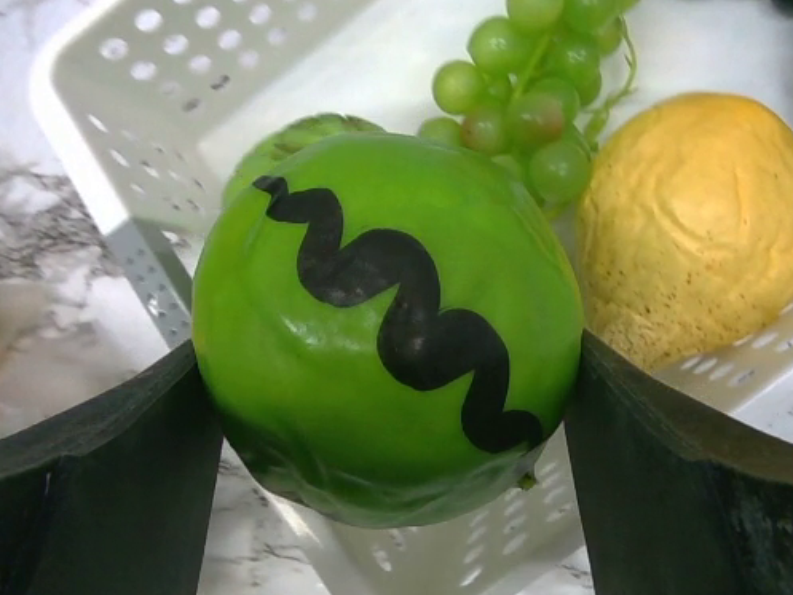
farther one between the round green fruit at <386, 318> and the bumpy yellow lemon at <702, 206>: The bumpy yellow lemon.
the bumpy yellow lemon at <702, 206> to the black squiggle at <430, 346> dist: 0.106 meters.
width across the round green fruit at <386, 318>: 0.071 meters.
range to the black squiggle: 0.098 meters.
